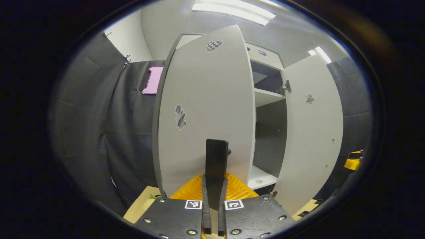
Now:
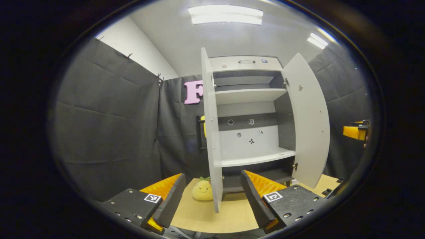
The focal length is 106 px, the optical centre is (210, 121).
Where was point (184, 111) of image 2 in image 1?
[140, 102]
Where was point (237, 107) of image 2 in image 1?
hidden
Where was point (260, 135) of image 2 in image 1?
hidden
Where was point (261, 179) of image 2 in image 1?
on the gripper
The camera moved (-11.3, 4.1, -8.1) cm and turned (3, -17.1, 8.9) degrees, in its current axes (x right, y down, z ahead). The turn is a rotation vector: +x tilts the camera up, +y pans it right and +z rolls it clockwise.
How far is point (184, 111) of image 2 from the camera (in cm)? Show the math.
Match in image 1: (140, 102)
Lens distortion: too large to triangulate
Depth by eye ≈ 99.6 cm
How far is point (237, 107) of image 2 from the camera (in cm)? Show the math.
Match in image 1: hidden, so can't triangulate
Depth by eye ≈ 64.9 cm
